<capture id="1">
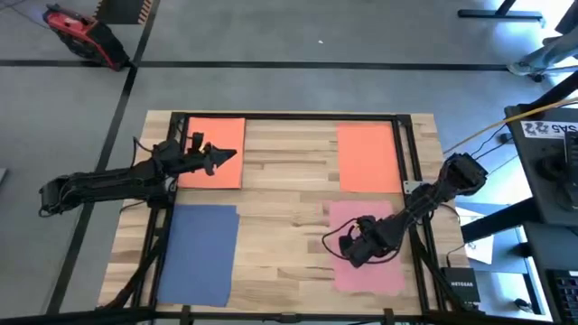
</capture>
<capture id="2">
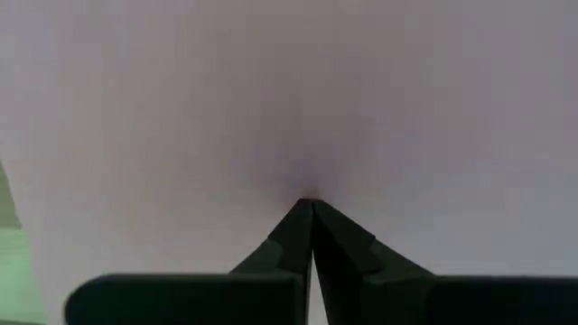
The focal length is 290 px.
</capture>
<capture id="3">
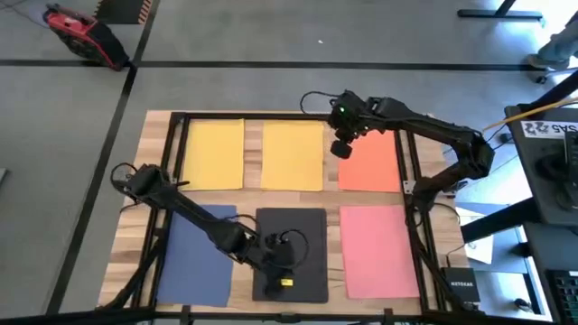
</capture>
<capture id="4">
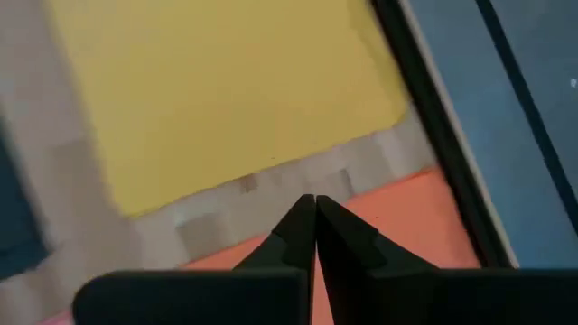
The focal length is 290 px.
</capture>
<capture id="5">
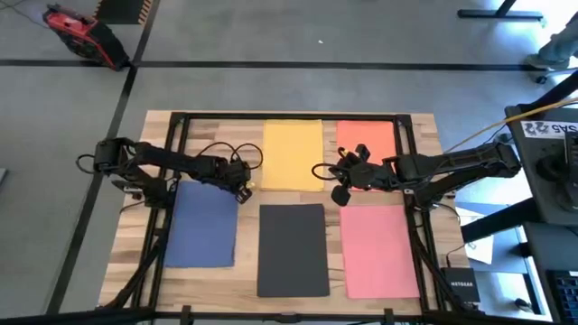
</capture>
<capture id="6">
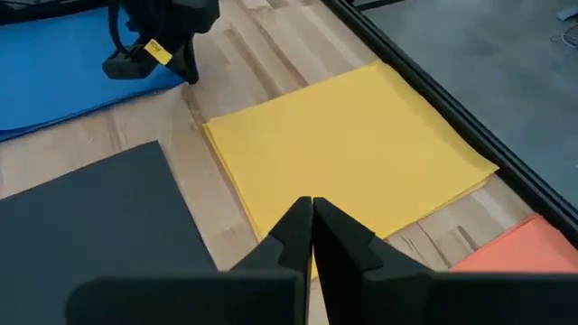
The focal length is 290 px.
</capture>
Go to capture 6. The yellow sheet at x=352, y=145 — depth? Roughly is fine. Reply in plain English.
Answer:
The yellow sheet at x=352, y=145 appears at a camera distance of 384 millimetres.
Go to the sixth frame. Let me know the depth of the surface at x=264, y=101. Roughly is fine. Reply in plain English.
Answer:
The camera is separated from the surface at x=264, y=101 by 416 millimetres.
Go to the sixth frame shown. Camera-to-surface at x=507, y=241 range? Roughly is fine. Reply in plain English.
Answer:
The surface at x=507, y=241 lies at roughly 324 millimetres from the camera.
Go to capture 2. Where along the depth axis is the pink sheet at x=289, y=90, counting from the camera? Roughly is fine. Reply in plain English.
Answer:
The camera sees the pink sheet at x=289, y=90 at a depth of 97 millimetres.
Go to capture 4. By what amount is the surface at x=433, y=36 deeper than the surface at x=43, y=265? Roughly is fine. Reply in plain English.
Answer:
With the surface at x=43, y=265 set to zero depth, the surface at x=433, y=36 sits at 90 millimetres.
